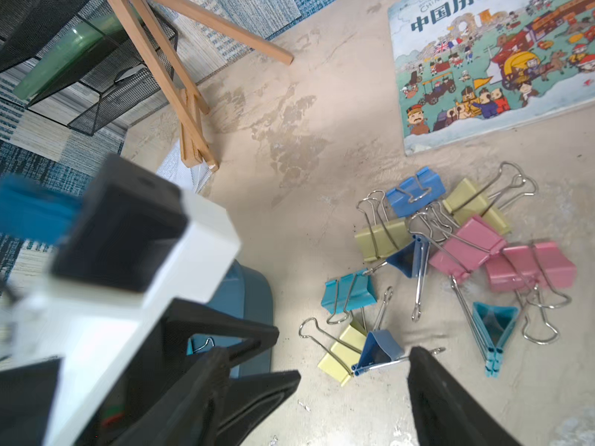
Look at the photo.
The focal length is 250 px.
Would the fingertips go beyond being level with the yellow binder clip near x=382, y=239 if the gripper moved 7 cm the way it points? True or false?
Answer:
false
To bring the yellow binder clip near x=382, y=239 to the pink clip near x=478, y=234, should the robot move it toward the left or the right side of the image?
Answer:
right
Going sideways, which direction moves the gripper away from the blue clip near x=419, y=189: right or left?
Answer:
left
